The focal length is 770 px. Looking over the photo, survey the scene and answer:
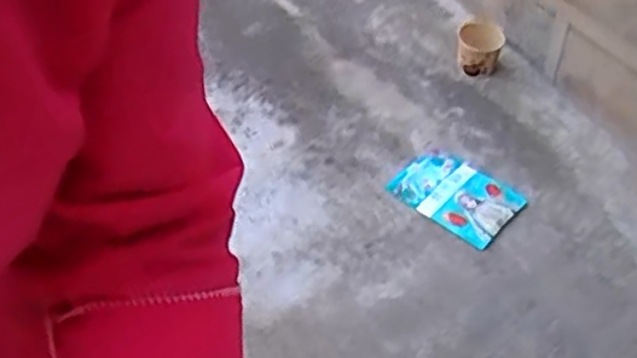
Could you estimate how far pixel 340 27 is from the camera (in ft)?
6.46

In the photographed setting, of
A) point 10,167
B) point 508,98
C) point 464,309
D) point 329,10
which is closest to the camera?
point 10,167

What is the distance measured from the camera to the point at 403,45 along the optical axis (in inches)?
75.26

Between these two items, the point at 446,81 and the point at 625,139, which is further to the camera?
the point at 446,81

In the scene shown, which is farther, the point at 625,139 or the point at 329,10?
the point at 329,10

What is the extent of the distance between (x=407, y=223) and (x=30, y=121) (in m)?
1.28

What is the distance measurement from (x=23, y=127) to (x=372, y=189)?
131.9cm

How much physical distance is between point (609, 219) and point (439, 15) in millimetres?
763

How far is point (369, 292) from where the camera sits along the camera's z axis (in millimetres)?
1419

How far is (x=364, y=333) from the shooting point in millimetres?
1355

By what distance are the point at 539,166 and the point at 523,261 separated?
0.933 feet

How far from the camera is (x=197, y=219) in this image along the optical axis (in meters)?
0.36

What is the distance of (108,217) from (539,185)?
139.5 cm

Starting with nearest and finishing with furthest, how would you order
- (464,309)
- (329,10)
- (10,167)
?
(10,167), (464,309), (329,10)

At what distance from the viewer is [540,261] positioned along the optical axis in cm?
144.8

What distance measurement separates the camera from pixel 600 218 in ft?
4.97

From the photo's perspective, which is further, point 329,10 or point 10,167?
point 329,10

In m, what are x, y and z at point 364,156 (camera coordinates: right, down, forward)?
(0.099, -0.047, 1.642)

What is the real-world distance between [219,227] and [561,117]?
4.803 ft

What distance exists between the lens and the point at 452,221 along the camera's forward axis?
152.6cm

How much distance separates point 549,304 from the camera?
4.576 ft

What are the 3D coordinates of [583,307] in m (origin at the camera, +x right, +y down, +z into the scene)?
(0.480, 0.233, 1.364)

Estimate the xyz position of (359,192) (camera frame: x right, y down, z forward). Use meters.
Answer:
(0.085, 0.029, 1.583)
